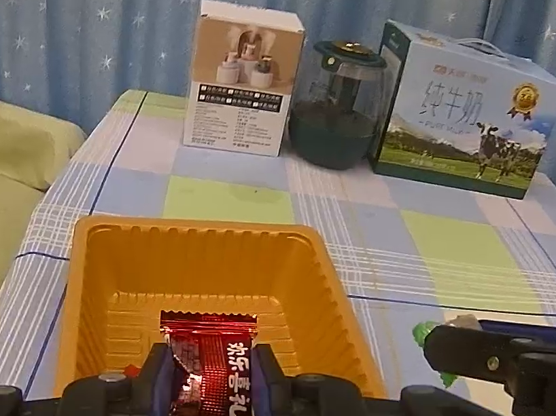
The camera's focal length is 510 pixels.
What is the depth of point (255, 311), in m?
0.447
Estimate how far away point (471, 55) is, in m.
0.593
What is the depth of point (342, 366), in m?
0.351
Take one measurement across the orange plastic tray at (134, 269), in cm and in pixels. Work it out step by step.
Physical size ~ 21.2 cm
Opposite edges: (64, 305), (350, 307)
Size in the image = sqrt((350 - 64)**2 + (307 - 305)**2) = 286 px
